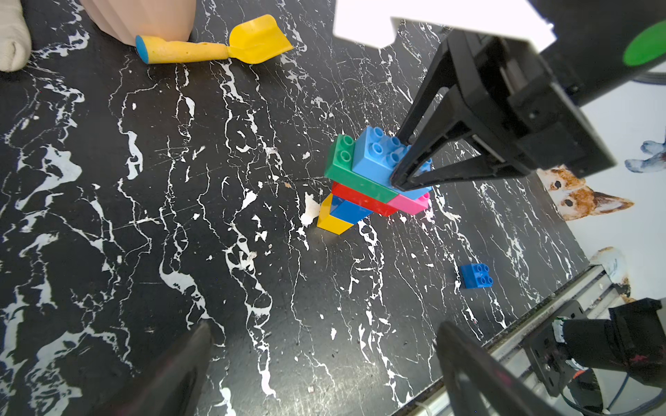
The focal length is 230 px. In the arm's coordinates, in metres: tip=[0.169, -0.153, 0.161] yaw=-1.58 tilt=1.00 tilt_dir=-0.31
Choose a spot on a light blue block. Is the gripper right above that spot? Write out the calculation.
Light blue block: pixel (380, 150)
Where the gripper would land: (258, 330)
Gap right in the image ≈ 0.050 m
Gap up in the image ≈ 0.112 m
Image right, in the arm's axes = (cos(yaw), sin(yaw)) = (cos(-1.58), sin(-1.58)) = (-0.009, -1.000)
Image up, in the arm's axes = (-sin(yaw), cos(yaw)) = (1.000, -0.009)
Move = gap right × image right + gap up × image up = 0.050 × (-0.009, -1.000) + 0.112 × (1.000, -0.009) = (0.112, -0.051) m
New position = tip + move = (0.169, -0.153) + (0.112, -0.051) = (0.281, -0.204) m
Length of the move = √(0.112² + (-0.051)²) = 0.123 m
Lined up (within 0.02 m)? 0.123 ≥ 0.02, so no
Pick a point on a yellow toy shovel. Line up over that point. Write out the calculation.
Yellow toy shovel: pixel (257, 41)
Where the gripper would land: (258, 330)
Gap right in the image ≈ -0.049 m
Gap up in the image ≈ 0.361 m
Image right, in the arm's axes = (cos(yaw), sin(yaw)) = (cos(-1.58), sin(-1.58)) = (-0.009, -1.000)
Image up, in the arm's axes = (-sin(yaw), cos(yaw)) = (1.000, -0.009)
Move = gap right × image right + gap up × image up = -0.049 × (-0.009, -1.000) + 0.361 × (1.000, -0.009) = (0.361, 0.046) m
New position = tip + move = (0.169, -0.153) + (0.361, 0.046) = (0.530, -0.107) m
Length of the move = √(0.361² + 0.046²) = 0.364 m
Already lined up (within 0.02 m)? 0.364 ≥ 0.02, so no
